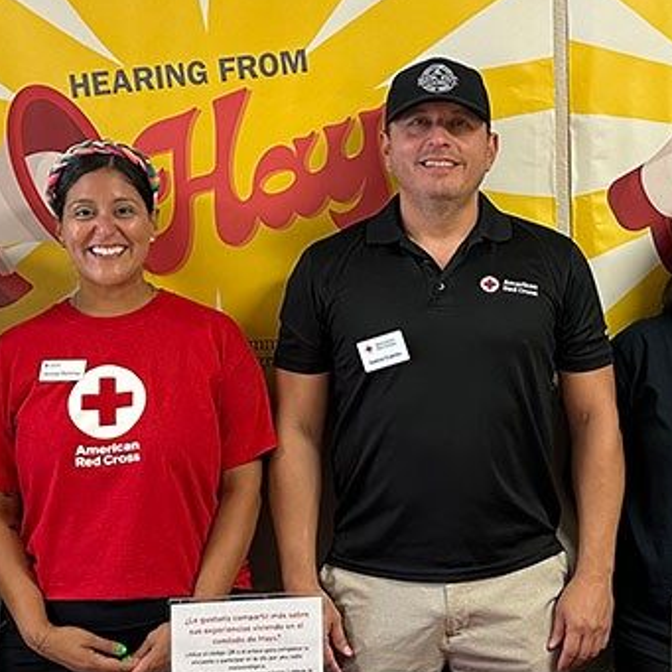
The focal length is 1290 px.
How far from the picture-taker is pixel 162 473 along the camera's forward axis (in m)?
2.12

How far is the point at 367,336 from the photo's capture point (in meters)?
2.17

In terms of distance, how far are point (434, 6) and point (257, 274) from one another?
0.60 metres

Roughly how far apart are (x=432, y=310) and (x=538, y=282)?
192 millimetres

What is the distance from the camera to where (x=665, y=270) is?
2.41 metres

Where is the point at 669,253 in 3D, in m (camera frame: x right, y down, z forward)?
(0.63, -0.16, 2.40)

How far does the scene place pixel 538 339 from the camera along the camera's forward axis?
2.16 metres

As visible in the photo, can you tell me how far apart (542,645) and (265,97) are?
43.6 inches

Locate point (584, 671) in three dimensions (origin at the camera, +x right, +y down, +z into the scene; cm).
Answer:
(46, 62, 240)

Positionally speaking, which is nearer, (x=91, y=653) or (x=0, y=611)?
(x=91, y=653)

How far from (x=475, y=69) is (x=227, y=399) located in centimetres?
76

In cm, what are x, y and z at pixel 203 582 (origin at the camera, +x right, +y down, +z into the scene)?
(-22, 41, 217)

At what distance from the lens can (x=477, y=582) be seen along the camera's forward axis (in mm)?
2175

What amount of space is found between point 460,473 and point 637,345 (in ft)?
1.34

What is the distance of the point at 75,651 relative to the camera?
2.10 metres

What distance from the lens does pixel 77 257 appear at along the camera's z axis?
2.18 metres

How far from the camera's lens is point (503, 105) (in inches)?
94.1

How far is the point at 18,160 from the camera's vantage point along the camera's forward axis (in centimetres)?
244

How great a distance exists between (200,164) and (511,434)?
787 millimetres
